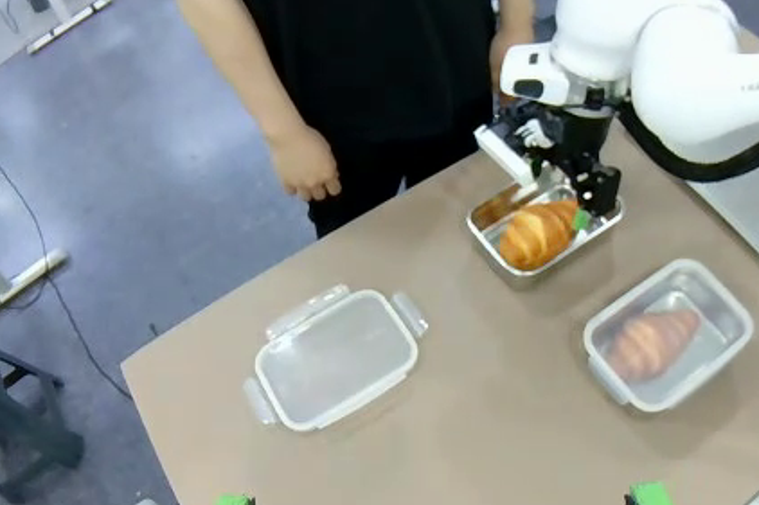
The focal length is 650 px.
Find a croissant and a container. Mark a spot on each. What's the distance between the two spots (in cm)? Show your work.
Croissant: pixel (540, 230), depth: about 80.2 cm
Container: pixel (684, 284), depth: about 77.9 cm
Gap across the image: about 19.2 cm
Depth gap = 80.2 - 77.9 = 2.3 cm
Distance = sqrt(gap across the image^2 + depth gap^2) = sqrt(19.2^2 + 2.3^2) = 19.3 cm
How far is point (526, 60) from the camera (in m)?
0.63
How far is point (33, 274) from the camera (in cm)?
195.8
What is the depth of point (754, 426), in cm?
72.2
